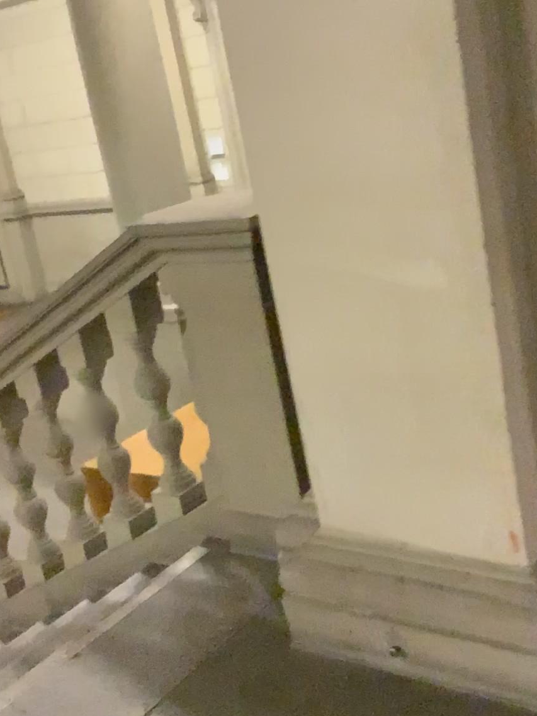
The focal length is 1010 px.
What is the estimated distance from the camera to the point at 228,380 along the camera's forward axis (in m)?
2.84

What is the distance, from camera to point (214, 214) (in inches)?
104

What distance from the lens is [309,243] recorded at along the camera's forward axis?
2150 millimetres

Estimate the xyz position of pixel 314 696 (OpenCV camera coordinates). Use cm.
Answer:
(10, 75, 228)

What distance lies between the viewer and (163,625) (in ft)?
8.76

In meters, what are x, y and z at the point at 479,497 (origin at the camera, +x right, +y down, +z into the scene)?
(0.44, 0.29, 2.11)

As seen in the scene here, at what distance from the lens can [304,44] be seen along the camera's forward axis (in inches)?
78.4

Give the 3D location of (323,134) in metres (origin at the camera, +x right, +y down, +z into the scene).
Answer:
(0.11, -0.46, 2.03)

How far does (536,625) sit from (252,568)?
1.04m

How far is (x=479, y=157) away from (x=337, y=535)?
99cm

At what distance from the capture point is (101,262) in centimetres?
312

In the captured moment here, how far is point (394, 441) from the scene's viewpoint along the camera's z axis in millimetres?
2199

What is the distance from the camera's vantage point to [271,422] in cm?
274

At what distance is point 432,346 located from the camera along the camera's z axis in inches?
80.8
